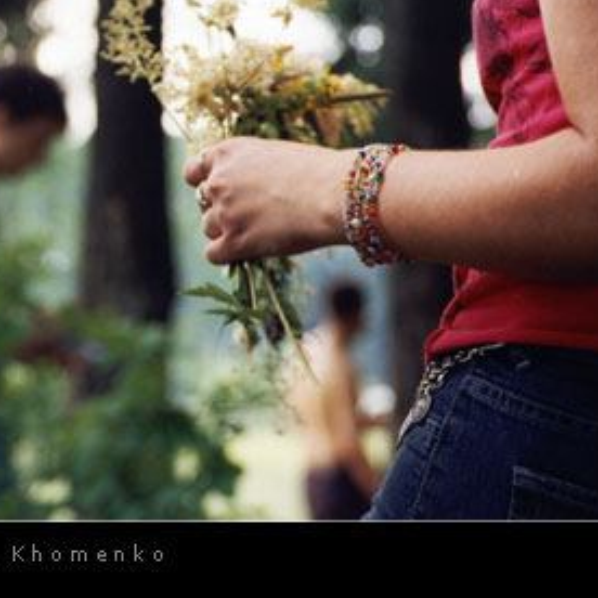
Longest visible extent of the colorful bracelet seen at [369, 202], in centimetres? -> Probably 6.1cm.
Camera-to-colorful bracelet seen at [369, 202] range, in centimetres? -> Estimated at 84.0cm.
